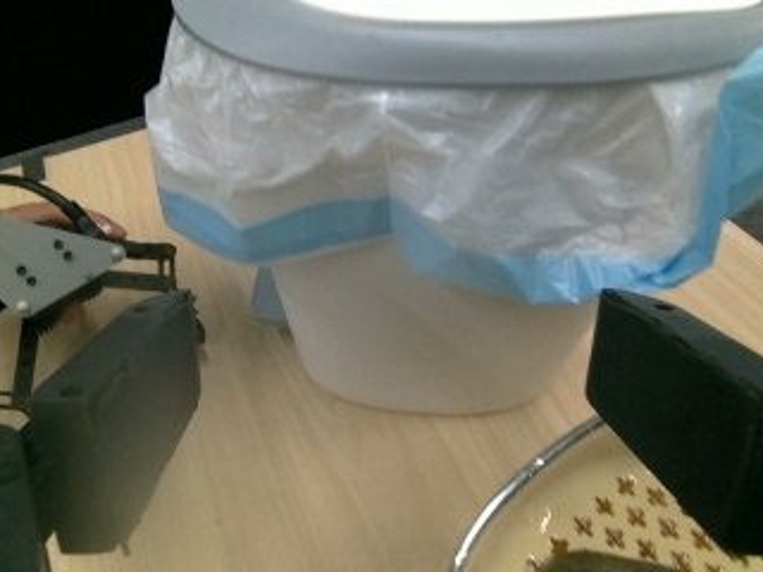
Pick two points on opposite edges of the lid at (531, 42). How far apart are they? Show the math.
Physical size ≈ 15.1 cm
Edge pixels: (206, 42), (759, 42)
Size in pixels = 759 − 206 = 553 px
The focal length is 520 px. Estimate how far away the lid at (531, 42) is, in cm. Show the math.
Distance = focal length × physical size / size in pixels = 520 × 15.1 / 553 = 14.2 cm
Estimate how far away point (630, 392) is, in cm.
8.5
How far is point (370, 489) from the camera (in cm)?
30.6
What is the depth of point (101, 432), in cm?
6.4
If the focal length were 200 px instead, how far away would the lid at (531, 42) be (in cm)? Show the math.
Distance = focal length × physical size / size in pixels = 200 × 15.1 / 553 = 5.5 cm
